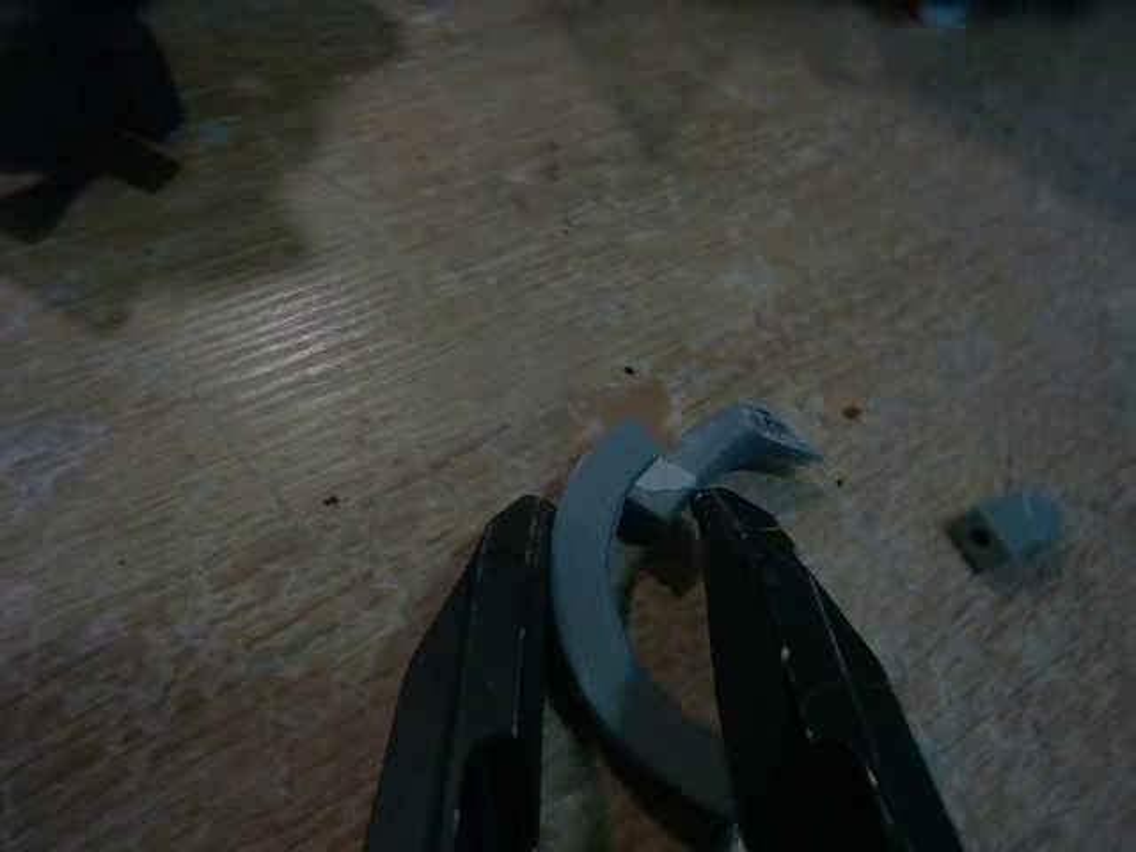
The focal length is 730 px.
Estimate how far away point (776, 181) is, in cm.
16.4
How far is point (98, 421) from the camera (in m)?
0.112
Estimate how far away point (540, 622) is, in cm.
8.1
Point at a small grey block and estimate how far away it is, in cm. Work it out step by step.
Location: (1010, 529)
Opposite edges: (961, 553), (1056, 505)
Span in the image = √((1056 − 961)² + (553 − 505)²) = 106 px
Physical span ≈ 1.8 cm
Depth = focal length × physical span ÷ span in the image = 730 × 1.8 ÷ 106 = 12.4 cm
